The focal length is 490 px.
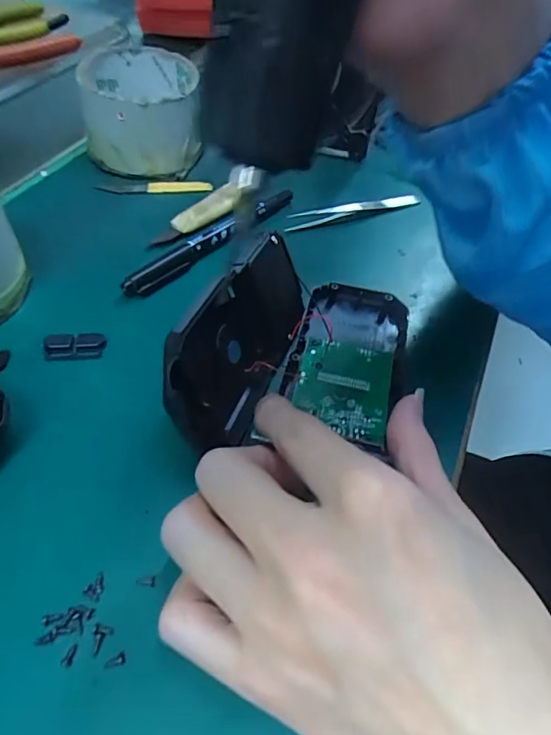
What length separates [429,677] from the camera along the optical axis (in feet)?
0.42

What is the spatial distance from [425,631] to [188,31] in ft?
1.95

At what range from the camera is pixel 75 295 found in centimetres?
27.6

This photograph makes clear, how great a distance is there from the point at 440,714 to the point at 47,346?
22.1 cm

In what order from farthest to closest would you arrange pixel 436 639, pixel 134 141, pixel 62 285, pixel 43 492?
pixel 134 141, pixel 62 285, pixel 43 492, pixel 436 639

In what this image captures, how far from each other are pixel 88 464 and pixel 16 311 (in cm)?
9.5

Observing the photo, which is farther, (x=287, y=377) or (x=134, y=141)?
(x=134, y=141)

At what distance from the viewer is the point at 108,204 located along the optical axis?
1.076ft

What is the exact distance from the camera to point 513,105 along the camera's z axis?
0.498 ft

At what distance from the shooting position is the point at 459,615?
0.13m

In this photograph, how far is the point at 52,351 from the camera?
0.805ft

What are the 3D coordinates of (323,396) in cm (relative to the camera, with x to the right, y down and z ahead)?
(2.2, 1.4, 22.9)

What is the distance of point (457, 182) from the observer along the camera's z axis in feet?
0.57

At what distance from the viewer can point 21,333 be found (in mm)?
254

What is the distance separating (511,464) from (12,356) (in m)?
0.36

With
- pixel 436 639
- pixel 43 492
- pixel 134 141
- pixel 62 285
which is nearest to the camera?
pixel 436 639

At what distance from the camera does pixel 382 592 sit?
0.13 metres

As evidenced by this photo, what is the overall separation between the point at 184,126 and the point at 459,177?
224 mm

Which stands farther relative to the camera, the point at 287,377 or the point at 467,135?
the point at 287,377

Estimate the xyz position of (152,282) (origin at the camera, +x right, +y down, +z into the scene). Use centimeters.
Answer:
(-6.9, -4.7, 27.6)

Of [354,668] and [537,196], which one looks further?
[537,196]

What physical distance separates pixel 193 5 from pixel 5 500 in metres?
0.51

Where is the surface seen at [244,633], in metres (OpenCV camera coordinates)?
(-0.009, 0.079, 0.146)
